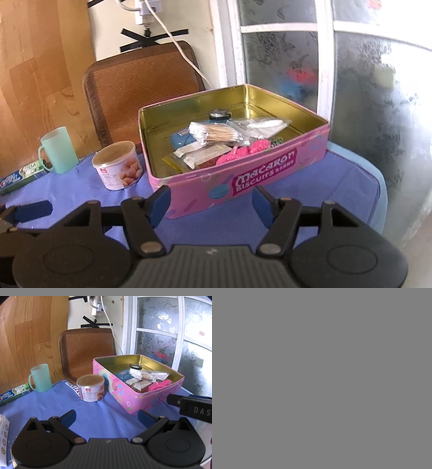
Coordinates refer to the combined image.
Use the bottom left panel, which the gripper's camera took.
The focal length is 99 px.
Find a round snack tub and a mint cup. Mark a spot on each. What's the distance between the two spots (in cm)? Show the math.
Round snack tub: pixel (91, 388), depth ≈ 26.8 cm
Mint cup: pixel (40, 378), depth ≈ 31.7 cm
Gap in the image plane ≈ 22.1 cm
Depth gap = 31.7 - 26.8 = 4.9 cm
Distance = √(gap in the image plane² + depth gap²) = √(22.1² + 4.9²) = 22.6 cm
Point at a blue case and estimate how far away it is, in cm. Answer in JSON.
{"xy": [123, 376], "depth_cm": 36.3}
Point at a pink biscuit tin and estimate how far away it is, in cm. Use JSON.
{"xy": [134, 401], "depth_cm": 23.0}
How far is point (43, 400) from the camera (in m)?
0.291
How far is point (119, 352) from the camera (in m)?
0.714
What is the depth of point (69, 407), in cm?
26.7
